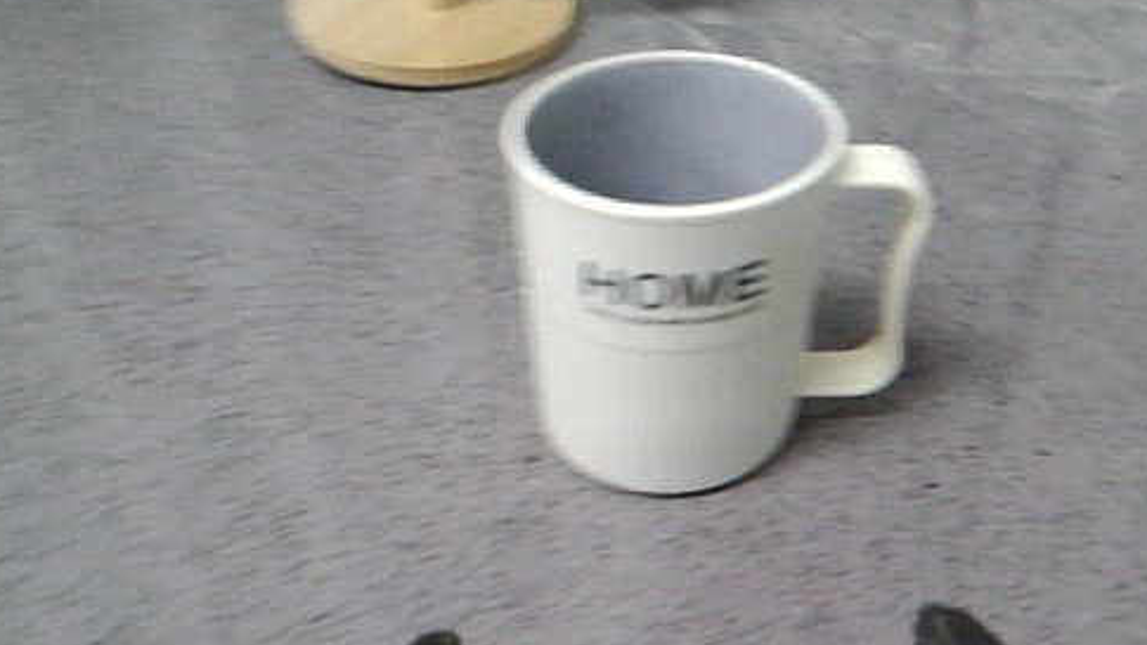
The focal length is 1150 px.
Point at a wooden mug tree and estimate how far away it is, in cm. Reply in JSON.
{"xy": [436, 10], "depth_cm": 51.8}
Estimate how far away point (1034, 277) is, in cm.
39.4
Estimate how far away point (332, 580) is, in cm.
29.2
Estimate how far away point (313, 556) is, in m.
0.298
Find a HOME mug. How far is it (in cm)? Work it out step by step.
Pixel: (672, 176)
Edge pixels: (698, 52), (756, 463)
Apparent span = √((756 - 698)² + (463 - 52)²) = 415 px
True span ≈ 11.2 cm
Depth = focal length × true span / apparent span = 1150 × 11.2 / 415 = 31.0 cm
